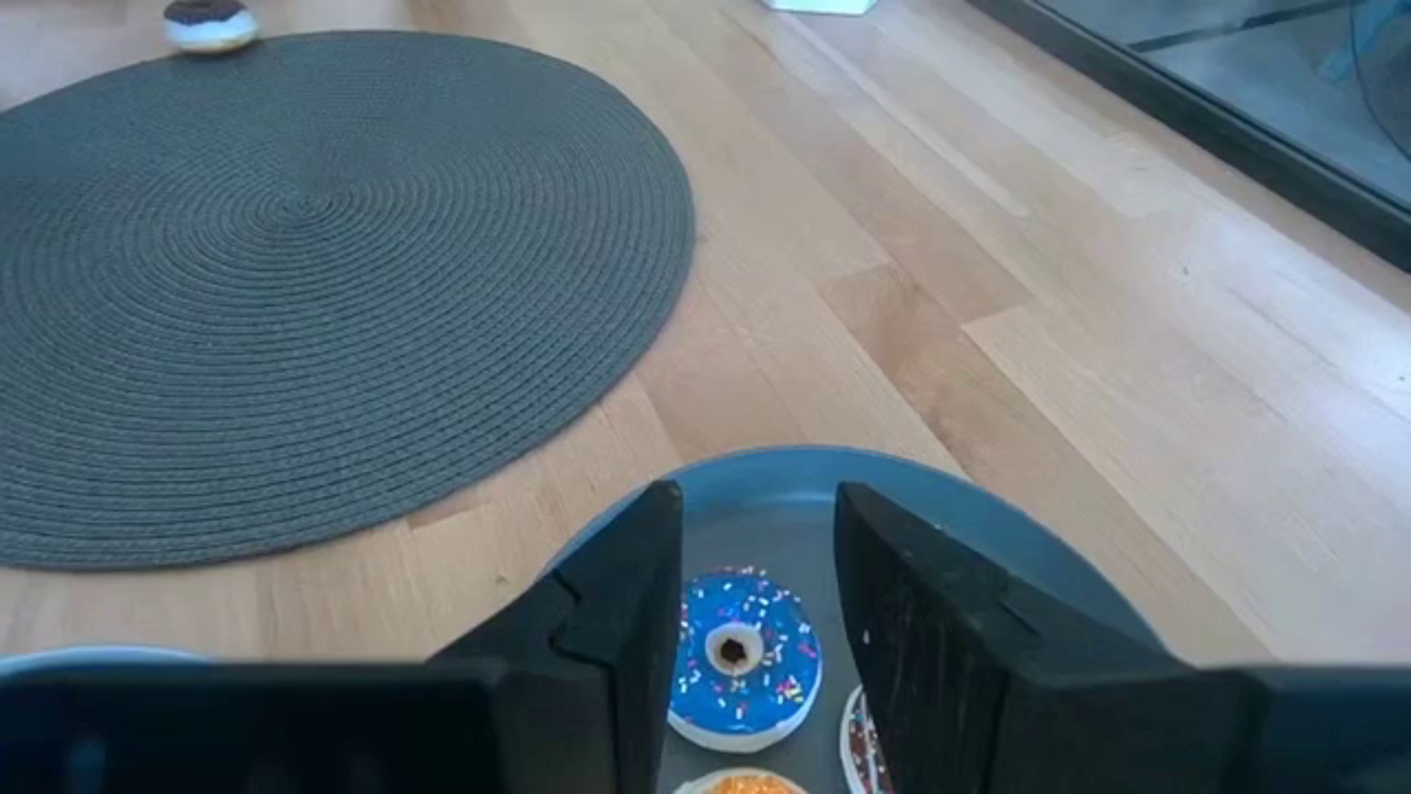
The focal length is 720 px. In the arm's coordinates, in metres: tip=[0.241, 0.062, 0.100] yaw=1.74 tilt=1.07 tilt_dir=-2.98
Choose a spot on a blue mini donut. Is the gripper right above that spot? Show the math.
Blue mini donut: at (741, 653)
Where the gripper would land: (741, 720)
Error right in the picture ≈ 0.001 m
Error up in the picture ≈ 0.018 m
Picture right, in the arm's axes = (cos(yaw), sin(yaw)) = (cos(1.74), sin(1.74)) = (-0.168, 0.986)
Picture up, in the arm's axes = (-sin(yaw), cos(yaw)) = (-0.986, -0.168)
Move = error right × picture right + error up × picture up = 0.001 × (-0.168, 0.986) + 0.018 × (-0.986, -0.168) = (-0.018, -0.002) m
Target = tip + move = (0.241, 0.062) + (-0.018, -0.002) = (0.223, 0.060) m
Distance to move = √((-0.018)² + (-0.002)²) = 0.018 m
Lined up (within 0.02 m)? 0.018 < 0.02, so yes
